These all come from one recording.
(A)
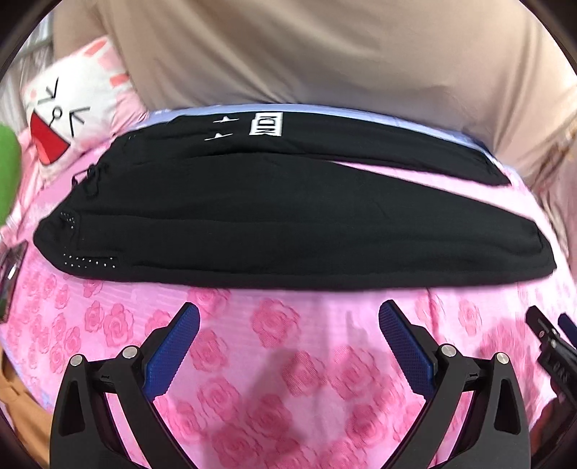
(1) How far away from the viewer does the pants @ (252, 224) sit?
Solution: 17.3 cm
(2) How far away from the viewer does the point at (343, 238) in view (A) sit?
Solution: 17.3 cm
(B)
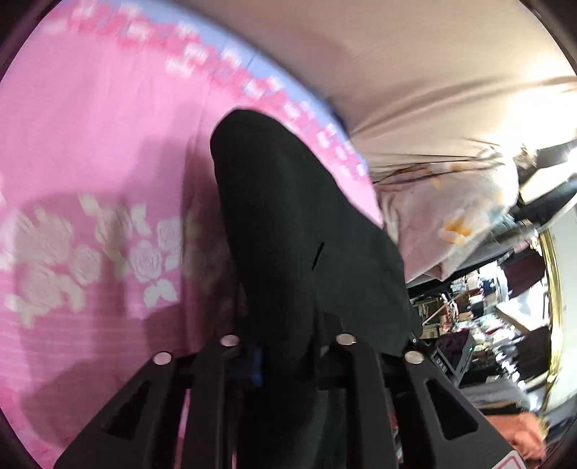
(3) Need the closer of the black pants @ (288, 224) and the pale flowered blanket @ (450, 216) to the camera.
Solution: the black pants
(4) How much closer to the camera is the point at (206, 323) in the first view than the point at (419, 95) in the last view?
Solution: 21.8 cm
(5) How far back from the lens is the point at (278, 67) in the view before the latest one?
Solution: 36.3 cm
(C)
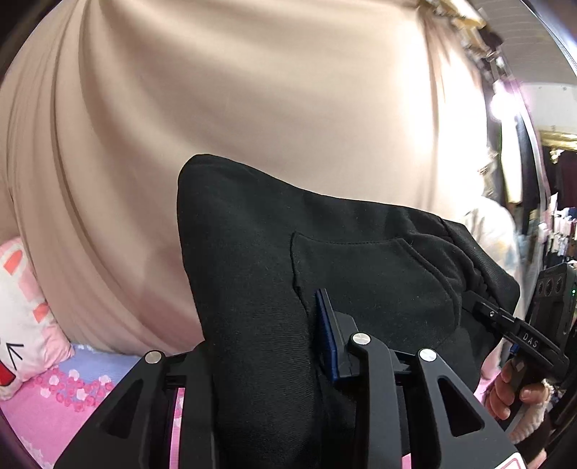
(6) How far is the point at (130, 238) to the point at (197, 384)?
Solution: 34.7 cm
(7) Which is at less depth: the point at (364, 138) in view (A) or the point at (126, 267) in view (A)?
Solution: the point at (126, 267) in view (A)
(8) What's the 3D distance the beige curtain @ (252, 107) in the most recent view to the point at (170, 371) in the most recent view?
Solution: 33.7 cm
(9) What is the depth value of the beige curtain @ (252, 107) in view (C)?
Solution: 28.9 cm
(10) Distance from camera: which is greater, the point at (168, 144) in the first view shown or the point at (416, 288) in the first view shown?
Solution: the point at (168, 144) in the first view shown
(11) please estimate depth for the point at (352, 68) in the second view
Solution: 33.6 cm
